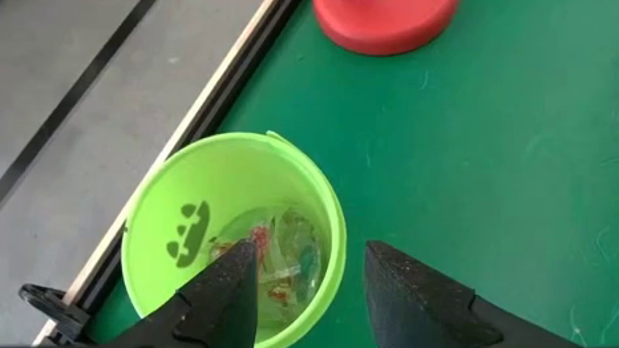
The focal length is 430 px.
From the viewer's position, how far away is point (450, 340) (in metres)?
0.066

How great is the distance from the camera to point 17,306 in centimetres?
127.9

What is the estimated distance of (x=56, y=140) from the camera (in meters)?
1.496

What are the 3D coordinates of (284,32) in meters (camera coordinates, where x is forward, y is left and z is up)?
(0.472, 0.028, 0.154)

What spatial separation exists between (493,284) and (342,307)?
12.1cm

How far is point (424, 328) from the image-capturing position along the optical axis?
0.244 feet

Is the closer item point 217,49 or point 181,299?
point 181,299

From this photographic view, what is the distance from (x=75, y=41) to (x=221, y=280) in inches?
75.34

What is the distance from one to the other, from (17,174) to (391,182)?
155.7 cm

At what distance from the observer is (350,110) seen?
0.426 meters

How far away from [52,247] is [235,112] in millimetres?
1218

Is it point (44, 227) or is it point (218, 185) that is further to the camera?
point (44, 227)

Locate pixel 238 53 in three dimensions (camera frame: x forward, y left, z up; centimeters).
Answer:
(45.1, 7.5, 12.6)

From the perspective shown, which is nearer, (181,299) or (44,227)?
(181,299)

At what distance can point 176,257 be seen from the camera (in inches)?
13.28

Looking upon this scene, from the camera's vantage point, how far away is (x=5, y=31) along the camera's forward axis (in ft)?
5.731

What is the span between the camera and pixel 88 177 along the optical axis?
1.416 meters

